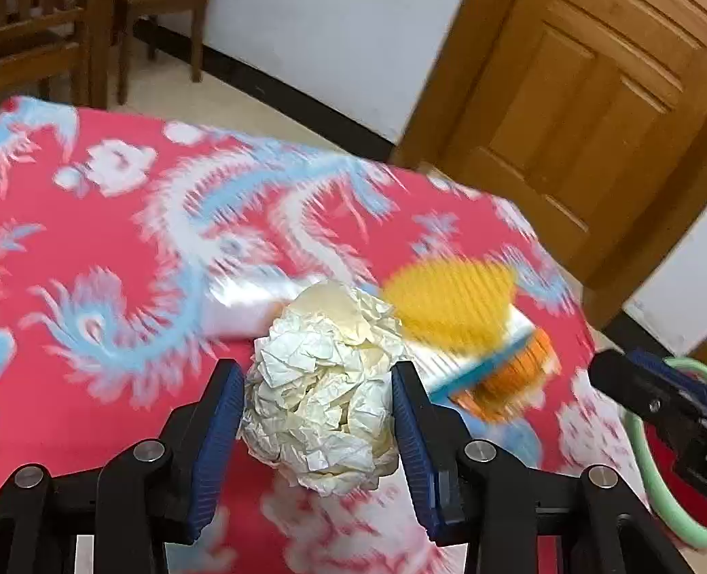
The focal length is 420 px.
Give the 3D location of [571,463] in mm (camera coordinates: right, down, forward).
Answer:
(154, 125, 248)

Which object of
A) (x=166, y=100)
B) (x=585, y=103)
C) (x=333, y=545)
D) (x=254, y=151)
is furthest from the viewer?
(x=166, y=100)

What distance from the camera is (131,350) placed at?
0.656 feet

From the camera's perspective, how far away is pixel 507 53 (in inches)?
49.92

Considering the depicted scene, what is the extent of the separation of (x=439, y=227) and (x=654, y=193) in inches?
51.86

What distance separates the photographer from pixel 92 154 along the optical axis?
283 millimetres

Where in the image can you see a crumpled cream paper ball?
(329, 381)

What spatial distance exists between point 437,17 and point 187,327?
1.28 m

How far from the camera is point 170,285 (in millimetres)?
235

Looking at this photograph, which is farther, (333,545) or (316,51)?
(316,51)

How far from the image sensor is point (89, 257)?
0.735ft

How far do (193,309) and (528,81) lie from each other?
1477mm

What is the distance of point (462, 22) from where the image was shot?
41.62 inches

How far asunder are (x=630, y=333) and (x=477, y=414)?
1394 millimetres

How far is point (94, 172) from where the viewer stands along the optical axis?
27.2 centimetres

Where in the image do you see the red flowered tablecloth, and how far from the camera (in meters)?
[10,313], 0.179 meters

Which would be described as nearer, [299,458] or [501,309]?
[299,458]

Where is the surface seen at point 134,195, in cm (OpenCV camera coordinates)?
(-15.9, -6.6, 27.2)

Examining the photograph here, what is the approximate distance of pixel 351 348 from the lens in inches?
4.85
